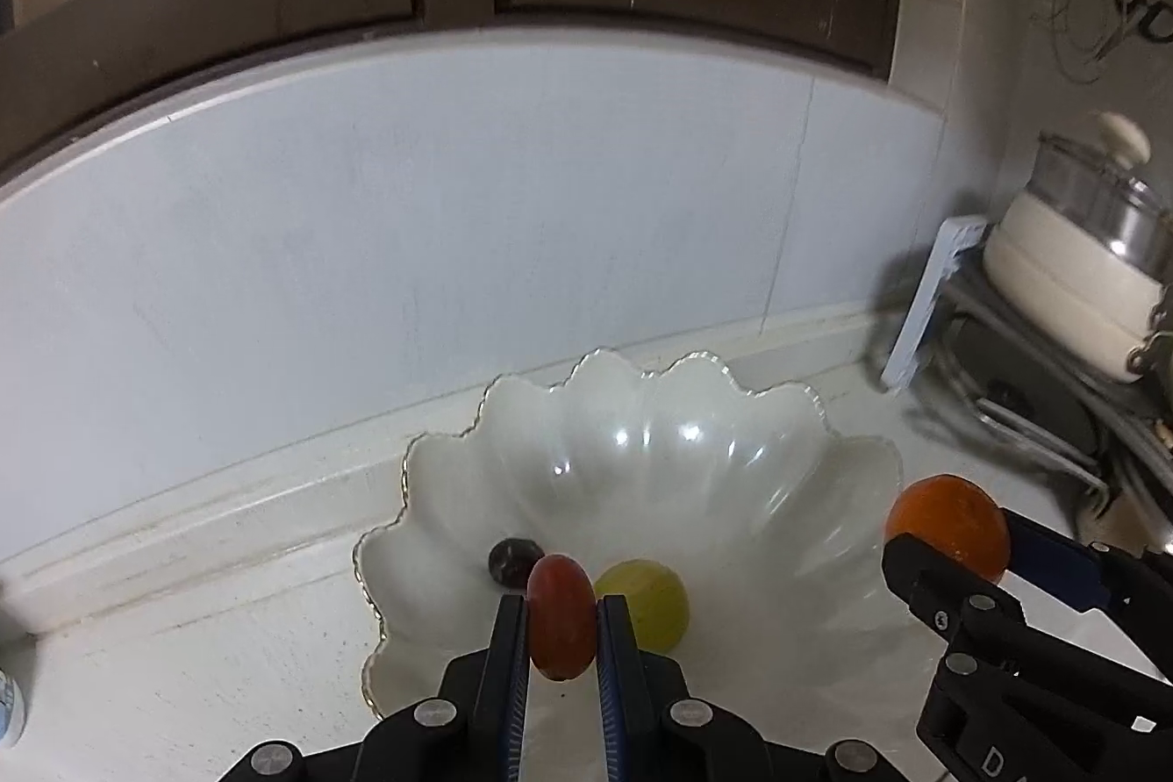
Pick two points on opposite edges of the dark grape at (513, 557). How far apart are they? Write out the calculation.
True size ≈ 2.7 cm
Endpoints: (498, 585), (525, 539)
Size in the image = √((525 - 498)² + (585 - 539)²) = 53 px
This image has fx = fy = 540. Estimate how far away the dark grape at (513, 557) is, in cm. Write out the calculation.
Depth = focal length × true size / size in the image = 540 × 2.7 / 53 = 27.5 cm
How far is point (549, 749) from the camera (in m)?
0.214
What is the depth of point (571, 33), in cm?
20.4
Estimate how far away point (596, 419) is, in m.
0.310
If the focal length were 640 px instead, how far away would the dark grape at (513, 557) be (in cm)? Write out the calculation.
Depth = focal length × true size / size in the image = 640 × 2.7 / 53 = 32.6 cm
